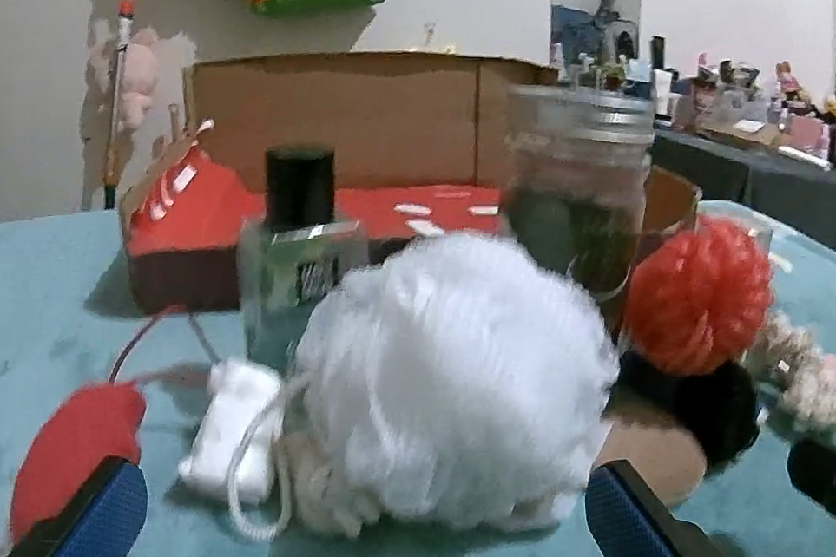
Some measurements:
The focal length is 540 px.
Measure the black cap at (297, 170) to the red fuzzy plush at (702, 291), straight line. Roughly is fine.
Around 150 millimeters
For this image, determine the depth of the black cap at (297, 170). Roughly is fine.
Around 176 millimeters
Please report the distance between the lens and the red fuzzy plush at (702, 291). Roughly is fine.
Around 165 millimeters
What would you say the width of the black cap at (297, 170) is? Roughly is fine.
Around 23 millimeters
